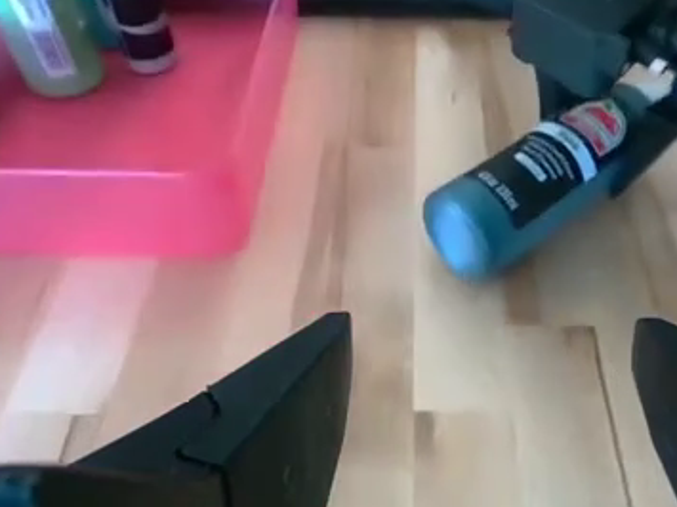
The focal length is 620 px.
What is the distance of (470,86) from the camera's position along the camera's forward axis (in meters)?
0.41

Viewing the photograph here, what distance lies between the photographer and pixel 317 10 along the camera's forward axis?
1.563 ft

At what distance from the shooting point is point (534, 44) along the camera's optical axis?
22.9 cm

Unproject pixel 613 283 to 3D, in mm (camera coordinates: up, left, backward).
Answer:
(-16, -141, -301)

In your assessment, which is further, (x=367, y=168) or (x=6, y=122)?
(x=6, y=122)

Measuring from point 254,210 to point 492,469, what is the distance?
18.7cm

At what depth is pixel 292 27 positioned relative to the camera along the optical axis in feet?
1.46

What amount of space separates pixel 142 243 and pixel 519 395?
7.76 inches

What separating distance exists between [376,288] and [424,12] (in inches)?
10.14

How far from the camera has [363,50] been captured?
44.7 centimetres

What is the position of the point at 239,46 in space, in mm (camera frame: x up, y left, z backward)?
(149, 70, -455)

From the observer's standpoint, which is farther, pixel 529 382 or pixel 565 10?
pixel 529 382

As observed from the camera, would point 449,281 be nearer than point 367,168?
Yes

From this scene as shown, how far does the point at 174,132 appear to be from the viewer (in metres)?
0.40

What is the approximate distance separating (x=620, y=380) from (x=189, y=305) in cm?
20.7

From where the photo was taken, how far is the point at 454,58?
43.3 cm

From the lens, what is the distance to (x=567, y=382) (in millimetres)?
270
